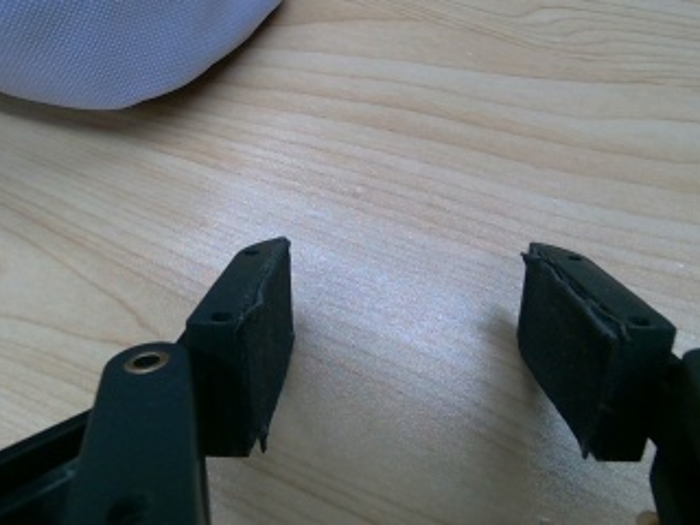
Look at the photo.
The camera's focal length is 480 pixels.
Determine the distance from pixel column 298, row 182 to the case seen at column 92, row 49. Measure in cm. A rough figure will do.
6 cm.
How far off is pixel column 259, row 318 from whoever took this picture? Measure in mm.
73 mm.
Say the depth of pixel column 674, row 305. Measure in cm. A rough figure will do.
11 cm.
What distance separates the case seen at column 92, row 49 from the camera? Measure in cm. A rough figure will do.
12 cm.
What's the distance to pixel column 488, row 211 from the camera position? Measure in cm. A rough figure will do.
12 cm.
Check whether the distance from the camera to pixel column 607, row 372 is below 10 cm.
Yes.
